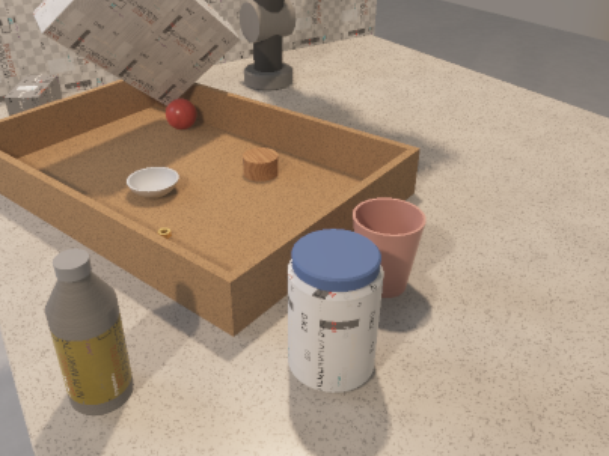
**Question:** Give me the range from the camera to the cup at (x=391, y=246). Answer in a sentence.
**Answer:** The cup at (x=391, y=246) appears at a camera distance of 65.0 cm.

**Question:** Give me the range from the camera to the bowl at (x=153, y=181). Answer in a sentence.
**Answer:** The bowl at (x=153, y=181) appears at a camera distance of 91.4 cm.

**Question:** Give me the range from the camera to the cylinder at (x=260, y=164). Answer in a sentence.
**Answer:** The cylinder at (x=260, y=164) appears at a camera distance of 91.4 cm.

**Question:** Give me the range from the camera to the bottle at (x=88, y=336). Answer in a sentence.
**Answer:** The bottle at (x=88, y=336) appears at a camera distance of 49.9 cm.

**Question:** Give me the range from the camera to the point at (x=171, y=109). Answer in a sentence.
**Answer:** The point at (x=171, y=109) appears at a camera distance of 106.0 cm.

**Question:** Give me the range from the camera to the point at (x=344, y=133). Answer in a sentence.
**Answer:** The point at (x=344, y=133) appears at a camera distance of 92.6 cm.

